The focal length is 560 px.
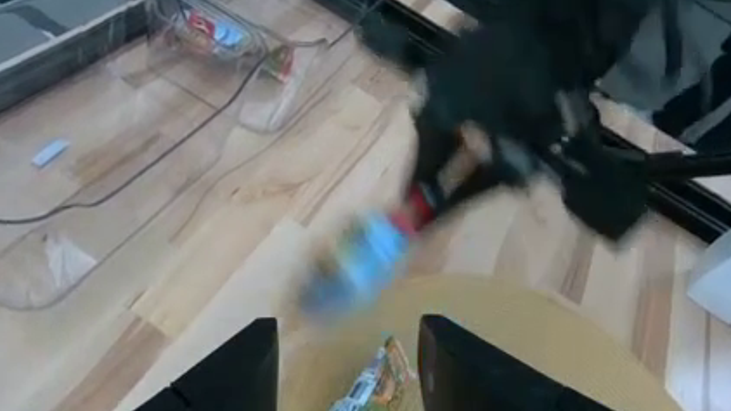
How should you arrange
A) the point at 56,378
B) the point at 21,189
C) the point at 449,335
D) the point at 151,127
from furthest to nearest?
the point at 151,127
the point at 21,189
the point at 56,378
the point at 449,335

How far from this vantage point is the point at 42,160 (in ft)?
1.34

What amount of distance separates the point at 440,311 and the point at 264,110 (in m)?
0.25

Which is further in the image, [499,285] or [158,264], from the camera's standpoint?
[499,285]

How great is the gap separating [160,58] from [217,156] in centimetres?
13.6

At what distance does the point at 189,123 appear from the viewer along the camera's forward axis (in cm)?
49.6

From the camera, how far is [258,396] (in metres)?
0.08

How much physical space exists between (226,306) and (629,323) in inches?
14.95

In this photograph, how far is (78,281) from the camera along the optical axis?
14.06 inches

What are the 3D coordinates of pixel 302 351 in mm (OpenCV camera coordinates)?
(-45, 103, 391)

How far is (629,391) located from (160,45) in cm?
53.3

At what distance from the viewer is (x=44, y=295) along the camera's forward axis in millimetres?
341

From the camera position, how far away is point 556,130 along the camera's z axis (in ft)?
0.93

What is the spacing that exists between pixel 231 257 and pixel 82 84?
21.5 centimetres

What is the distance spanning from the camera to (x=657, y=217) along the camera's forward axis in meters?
0.68

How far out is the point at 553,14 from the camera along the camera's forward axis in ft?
0.93

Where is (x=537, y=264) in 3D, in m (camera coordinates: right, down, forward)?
(0.162, 0.057, 0.551)

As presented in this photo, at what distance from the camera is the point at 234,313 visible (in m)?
0.39

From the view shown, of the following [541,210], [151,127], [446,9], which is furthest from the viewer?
[446,9]

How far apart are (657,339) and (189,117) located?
0.48 m

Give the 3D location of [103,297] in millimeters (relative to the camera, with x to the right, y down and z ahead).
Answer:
(-177, 62, 358)

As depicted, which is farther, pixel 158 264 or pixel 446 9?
pixel 446 9

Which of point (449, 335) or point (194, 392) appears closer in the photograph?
point (194, 392)
